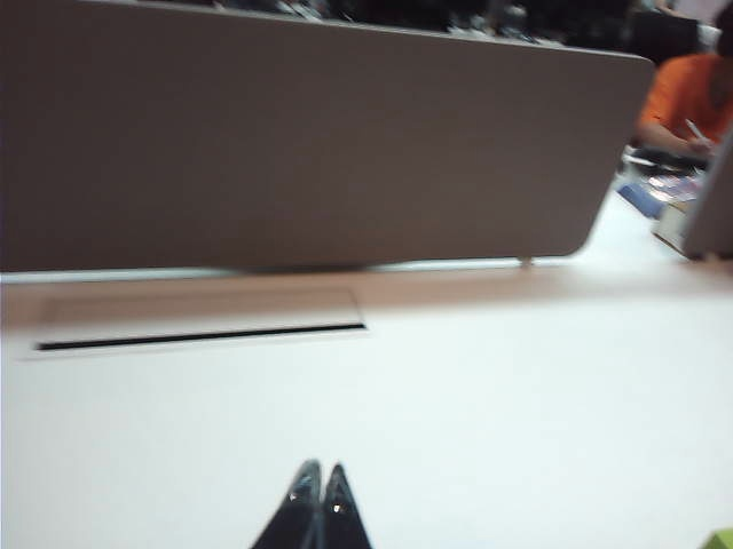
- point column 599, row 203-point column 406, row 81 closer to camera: point column 406, row 81
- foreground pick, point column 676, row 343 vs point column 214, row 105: point column 214, row 105
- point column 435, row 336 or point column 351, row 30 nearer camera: point column 351, row 30
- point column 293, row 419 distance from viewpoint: 53.4 cm
